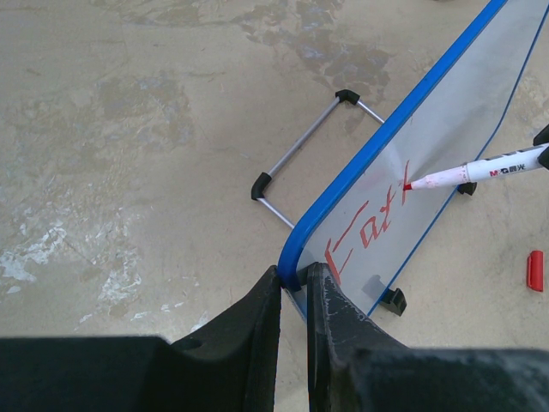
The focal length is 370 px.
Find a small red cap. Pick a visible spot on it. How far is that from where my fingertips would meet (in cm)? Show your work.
Where the fingertips would meet: at (300, 270), depth ≈ 14.8 cm
Small red cap: at (535, 261), depth ≈ 38.0 cm
Forward = object depth - fingertip depth = 38.0 - 14.8 = 23.2 cm
Right of the fingertips ≈ 23.2 cm
Down from the fingertips ≈ 3.0 cm
Distance = √(forward² + right² + down²) = √(23.2² + 23.2² + 3.0²) = 32.9 cm
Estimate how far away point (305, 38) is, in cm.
38.8
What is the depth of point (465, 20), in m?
0.455
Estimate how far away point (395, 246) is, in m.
0.254
